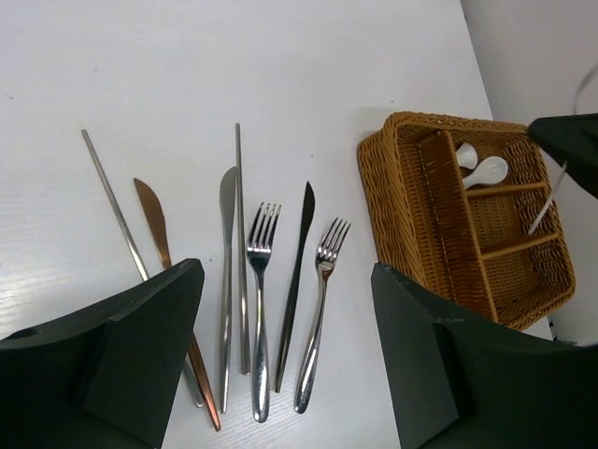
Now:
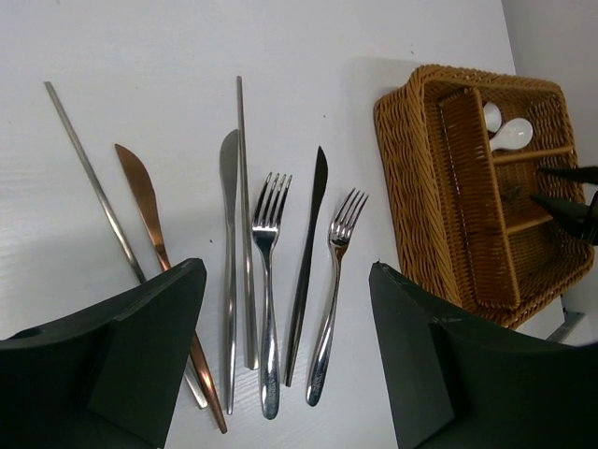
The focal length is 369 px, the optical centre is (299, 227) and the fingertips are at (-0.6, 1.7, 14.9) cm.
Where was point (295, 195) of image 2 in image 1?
[285, 224]
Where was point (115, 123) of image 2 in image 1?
[135, 161]
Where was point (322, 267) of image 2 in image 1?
[310, 287]
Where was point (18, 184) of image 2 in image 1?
[56, 209]
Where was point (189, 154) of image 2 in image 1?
[194, 187]
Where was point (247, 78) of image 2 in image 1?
[244, 124]
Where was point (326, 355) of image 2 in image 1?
[313, 367]
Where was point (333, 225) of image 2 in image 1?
[319, 249]
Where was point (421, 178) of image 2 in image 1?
[397, 208]
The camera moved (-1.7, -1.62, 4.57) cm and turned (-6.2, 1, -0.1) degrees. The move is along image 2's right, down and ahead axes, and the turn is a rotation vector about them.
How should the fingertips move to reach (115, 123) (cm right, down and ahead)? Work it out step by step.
Match in image 1: (135, 161)
Lens distortion: small
Corrected for the turn = (135, 161) rotated by (6.2, -1, 0.1) degrees = (123, 118)
Shift in x = 123 - 115 = 8 px, too small to triangulate
Estimated depth ≈ 24.3 cm
Right of the camera ≈ -12.3 cm
Down from the camera ≈ -6.9 cm
Offset = (right, down, depth) - fingertips = (-12.3, -6.9, 24.3) - (-0.6, 1.7, 14.9) = (-11.7, -8.6, 9.4) cm
Would the fingertips close on that exact spot? no
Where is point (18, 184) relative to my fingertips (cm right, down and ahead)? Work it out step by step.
Match in image 1: (56, 209)
Lens distortion: small
Corrected for the turn = (56, 209) rotated by (6.2, -1, 0.1) degrees = (44, 168)
Shift in x = 44 - 18 = 26 px
Pixels from centre = 44 - 299 = -255 px
Depth = (focal length × move right - pixels from centre × move ahead) / shift = (369 × (-1.7) - (-255) × 4.57) / 26 = (-627.3 - (-1165.35)) / 26 = 538.05 / 26 = 20.7 cm
Right of the camera ≈ -16.0 cm
Down from the camera ≈ -2.5 cm
Offset = (right, down, depth) - fingertips = (-16.0, -2.5, 20.7) - (-0.6, 1.7, 14.9) = (-15.4, -4.2, 5.8) cm
Would the fingertips close on that exact spot? no
